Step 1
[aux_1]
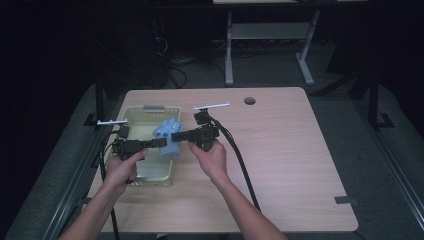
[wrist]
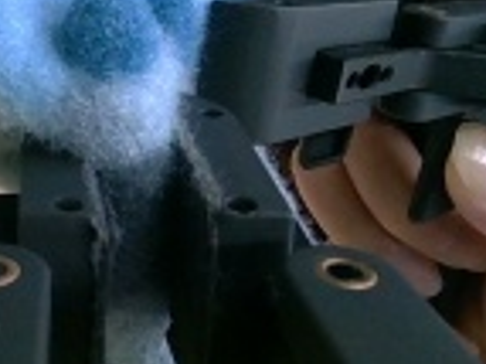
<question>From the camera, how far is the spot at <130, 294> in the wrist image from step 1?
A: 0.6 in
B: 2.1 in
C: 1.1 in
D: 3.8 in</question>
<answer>D</answer>
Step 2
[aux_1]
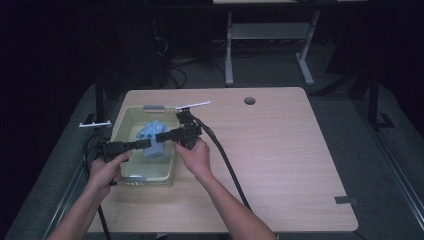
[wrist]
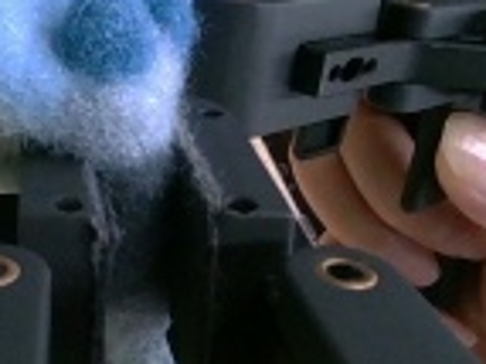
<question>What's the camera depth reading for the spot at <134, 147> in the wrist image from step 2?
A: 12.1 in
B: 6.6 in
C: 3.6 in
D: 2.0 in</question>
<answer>C</answer>
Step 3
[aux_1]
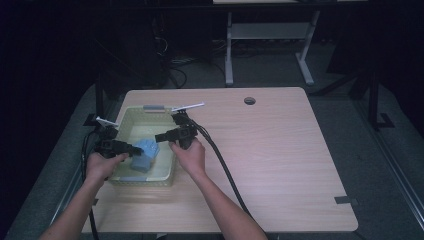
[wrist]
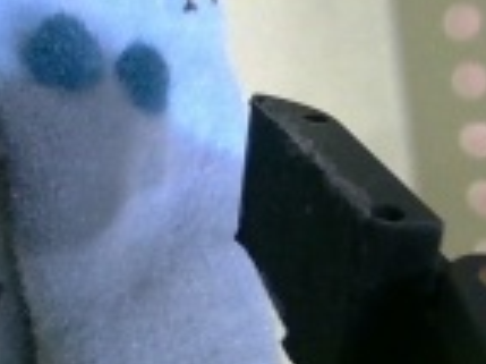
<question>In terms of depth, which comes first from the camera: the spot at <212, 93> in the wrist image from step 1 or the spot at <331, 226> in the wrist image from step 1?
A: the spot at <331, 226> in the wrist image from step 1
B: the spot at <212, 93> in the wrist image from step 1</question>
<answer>B</answer>
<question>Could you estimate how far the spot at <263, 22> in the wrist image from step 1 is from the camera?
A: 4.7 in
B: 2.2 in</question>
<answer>A</answer>
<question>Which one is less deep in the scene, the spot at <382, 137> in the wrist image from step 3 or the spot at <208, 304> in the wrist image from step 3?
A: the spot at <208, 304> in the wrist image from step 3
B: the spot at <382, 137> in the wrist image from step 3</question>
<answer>A</answer>
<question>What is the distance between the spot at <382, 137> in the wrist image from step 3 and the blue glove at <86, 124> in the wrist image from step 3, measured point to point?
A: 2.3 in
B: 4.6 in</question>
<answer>B</answer>
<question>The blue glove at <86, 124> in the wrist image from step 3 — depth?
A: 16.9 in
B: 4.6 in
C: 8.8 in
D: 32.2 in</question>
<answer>B</answer>
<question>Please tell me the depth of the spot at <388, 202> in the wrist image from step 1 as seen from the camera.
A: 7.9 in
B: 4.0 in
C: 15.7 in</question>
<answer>A</answer>
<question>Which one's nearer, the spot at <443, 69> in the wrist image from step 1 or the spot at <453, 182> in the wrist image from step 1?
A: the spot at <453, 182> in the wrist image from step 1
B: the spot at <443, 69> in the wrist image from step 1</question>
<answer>B</answer>
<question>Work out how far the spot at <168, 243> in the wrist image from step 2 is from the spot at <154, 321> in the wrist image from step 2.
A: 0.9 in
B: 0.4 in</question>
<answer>B</answer>
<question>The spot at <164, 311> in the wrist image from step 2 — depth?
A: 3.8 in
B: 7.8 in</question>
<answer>A</answer>
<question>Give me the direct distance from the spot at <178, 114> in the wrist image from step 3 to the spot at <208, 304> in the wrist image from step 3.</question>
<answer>1.2 in</answer>
